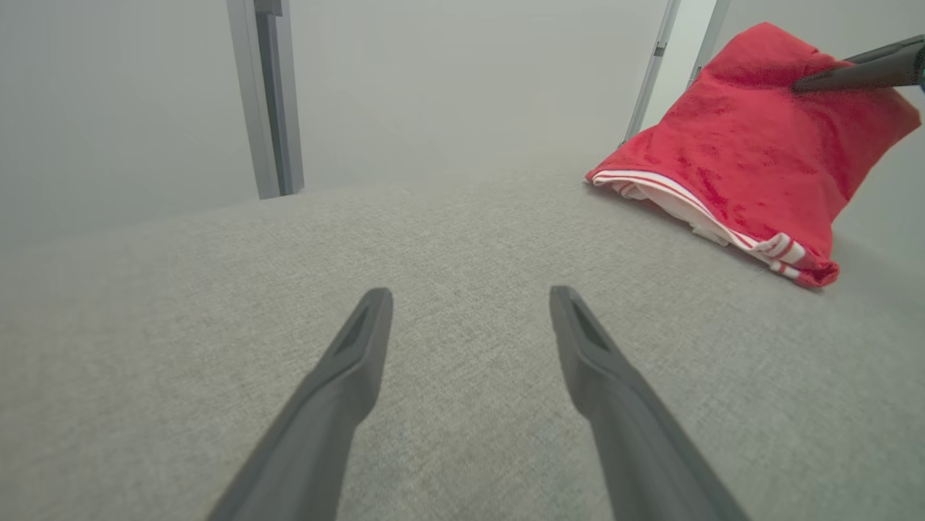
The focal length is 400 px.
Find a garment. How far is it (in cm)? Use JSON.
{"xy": [778, 184], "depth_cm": 31.7}
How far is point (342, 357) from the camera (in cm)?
8.0
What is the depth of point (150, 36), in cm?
39.9
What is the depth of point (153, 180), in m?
0.456
